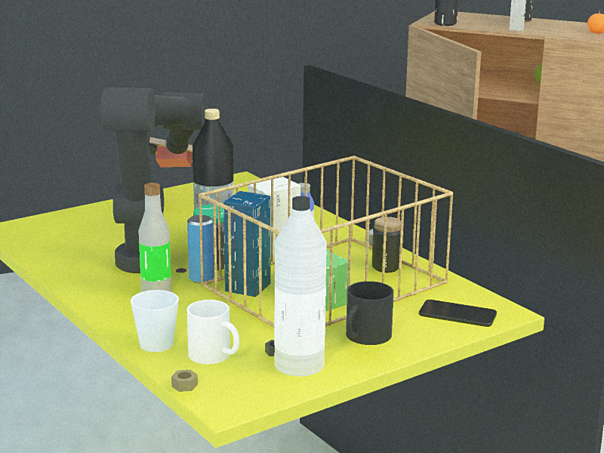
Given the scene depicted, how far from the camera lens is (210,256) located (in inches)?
89.44

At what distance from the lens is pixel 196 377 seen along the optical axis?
1887 mm

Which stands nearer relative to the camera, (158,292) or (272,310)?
(158,292)

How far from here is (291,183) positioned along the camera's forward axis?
2.41 meters

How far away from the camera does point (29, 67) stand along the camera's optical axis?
4.17 meters

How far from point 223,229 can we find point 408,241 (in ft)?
2.04

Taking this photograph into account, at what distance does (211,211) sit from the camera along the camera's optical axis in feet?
7.68

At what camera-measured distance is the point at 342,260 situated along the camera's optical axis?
2.17 m

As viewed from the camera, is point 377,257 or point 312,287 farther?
point 377,257

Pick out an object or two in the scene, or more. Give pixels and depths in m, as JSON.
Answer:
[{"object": "box", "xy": [256, 211], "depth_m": 2.165}, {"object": "can", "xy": [195, 248], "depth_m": 2.257}]

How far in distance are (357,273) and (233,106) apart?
2.30m

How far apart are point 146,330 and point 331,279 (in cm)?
35.5

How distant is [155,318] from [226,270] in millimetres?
294

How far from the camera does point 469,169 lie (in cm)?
253.1

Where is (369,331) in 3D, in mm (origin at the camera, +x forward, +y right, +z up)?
(2029, 123, -191)

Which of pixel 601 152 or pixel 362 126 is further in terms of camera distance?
pixel 601 152

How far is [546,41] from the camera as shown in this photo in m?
3.54

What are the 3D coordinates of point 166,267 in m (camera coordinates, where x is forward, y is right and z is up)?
(2.199, -0.268, -0.081)
